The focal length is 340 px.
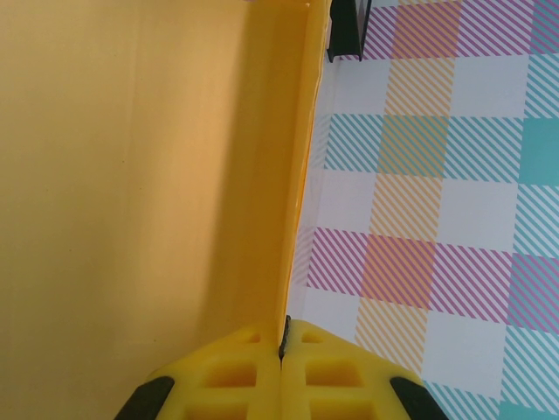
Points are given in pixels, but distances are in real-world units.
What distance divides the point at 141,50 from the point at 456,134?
46.4 centimetres

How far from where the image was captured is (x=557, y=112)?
1.401 ft

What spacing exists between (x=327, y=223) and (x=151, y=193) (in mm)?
415

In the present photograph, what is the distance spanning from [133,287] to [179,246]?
18 mm

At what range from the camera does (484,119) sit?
0.454 m

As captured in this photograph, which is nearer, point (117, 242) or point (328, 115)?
point (117, 242)

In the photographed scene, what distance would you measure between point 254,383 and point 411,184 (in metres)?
0.456

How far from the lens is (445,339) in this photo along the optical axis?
0.432 metres

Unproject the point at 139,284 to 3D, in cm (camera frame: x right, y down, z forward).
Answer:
(-4.1, 2.2, 10.4)

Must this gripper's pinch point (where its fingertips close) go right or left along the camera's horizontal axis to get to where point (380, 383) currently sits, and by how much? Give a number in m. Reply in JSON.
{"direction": "right", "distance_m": 0.017}

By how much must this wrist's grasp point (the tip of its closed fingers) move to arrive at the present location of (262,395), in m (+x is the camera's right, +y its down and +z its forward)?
(-0.004, -0.004, -0.035)

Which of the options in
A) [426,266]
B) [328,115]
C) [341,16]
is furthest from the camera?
[328,115]

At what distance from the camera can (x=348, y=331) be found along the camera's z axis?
47.1 cm

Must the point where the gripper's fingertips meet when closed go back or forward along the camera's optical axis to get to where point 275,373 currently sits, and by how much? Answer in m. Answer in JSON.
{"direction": "back", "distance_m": 0.028}

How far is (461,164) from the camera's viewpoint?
45.5 cm

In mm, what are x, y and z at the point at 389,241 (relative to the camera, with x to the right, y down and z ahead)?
(156, 41, 471)

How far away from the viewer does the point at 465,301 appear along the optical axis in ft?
1.412

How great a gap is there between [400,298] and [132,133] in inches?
17.14

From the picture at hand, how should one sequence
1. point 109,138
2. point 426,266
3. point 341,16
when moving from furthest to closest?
point 426,266 → point 341,16 → point 109,138

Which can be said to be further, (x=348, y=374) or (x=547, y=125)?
(x=547, y=125)

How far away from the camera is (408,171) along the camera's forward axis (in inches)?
18.74

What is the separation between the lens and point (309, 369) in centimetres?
6.9

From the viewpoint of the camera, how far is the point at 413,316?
448mm

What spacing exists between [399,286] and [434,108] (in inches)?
9.87

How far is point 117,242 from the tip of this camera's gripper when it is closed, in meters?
0.055

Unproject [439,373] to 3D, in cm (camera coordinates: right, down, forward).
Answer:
(20.7, 20.4, 42.9)
